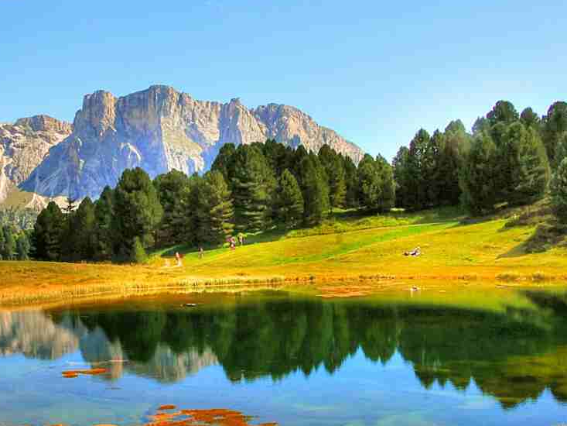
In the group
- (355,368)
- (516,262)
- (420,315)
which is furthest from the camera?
(516,262)

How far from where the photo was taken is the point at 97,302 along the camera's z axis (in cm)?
5962

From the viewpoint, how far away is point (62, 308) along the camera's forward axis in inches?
2182

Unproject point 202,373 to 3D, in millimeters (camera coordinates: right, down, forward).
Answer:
(-3643, 7174, 29512)

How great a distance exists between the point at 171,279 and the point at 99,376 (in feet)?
157

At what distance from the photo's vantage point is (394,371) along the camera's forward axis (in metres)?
28.8

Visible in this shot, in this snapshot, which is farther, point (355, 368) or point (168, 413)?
point (355, 368)

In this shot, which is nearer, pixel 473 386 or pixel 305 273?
pixel 473 386

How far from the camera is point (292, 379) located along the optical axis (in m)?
27.7

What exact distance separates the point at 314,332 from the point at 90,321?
17.4 metres

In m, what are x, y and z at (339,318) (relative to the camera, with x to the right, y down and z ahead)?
(3.74, 7.08, 44.99)

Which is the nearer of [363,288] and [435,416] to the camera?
[435,416]

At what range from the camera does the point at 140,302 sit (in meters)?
58.6

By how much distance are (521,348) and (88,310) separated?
34564 mm

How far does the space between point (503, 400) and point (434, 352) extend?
939 centimetres

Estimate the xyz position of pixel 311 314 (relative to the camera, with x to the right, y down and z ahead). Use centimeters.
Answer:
(194, 721, 4774)

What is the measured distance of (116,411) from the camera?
2242 centimetres

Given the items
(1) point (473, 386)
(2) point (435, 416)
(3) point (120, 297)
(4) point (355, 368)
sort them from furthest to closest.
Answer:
(3) point (120, 297)
(4) point (355, 368)
(1) point (473, 386)
(2) point (435, 416)

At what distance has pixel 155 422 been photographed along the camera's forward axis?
20.9 meters

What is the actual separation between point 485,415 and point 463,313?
24681mm

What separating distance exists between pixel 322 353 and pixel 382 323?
963 centimetres

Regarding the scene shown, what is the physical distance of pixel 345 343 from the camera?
35.9m

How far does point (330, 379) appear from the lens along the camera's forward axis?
27497 mm
